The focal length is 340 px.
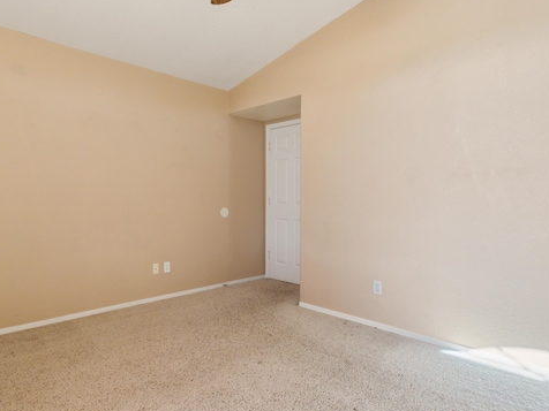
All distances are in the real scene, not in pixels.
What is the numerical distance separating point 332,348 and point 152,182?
236 centimetres

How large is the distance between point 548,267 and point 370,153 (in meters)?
1.42

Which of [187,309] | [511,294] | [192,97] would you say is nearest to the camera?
[511,294]

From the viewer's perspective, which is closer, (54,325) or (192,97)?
(54,325)

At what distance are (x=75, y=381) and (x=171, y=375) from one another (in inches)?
21.5

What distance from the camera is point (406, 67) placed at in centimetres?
271

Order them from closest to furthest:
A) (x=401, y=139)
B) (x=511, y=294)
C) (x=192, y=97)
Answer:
(x=511, y=294) < (x=401, y=139) < (x=192, y=97)

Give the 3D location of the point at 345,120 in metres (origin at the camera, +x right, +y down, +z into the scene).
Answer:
(0.64, -0.78, 3.09)

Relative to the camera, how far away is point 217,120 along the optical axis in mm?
4093

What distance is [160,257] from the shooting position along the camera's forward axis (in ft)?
11.7

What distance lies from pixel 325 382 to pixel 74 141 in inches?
111

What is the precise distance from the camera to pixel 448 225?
8.27 ft

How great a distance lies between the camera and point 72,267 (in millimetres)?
2931

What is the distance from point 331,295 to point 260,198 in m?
1.85

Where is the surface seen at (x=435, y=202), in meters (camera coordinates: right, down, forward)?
(1.20, -0.03, 2.58)

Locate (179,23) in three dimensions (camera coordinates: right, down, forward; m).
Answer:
(-0.82, -1.56, 2.83)

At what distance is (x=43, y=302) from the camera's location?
2.76 m

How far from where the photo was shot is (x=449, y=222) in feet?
8.25

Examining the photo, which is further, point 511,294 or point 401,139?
point 401,139

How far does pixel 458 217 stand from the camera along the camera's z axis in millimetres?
2474

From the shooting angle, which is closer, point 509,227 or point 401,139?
point 509,227

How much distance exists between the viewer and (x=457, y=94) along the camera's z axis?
8.11ft

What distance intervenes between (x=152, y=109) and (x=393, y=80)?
2.36 meters
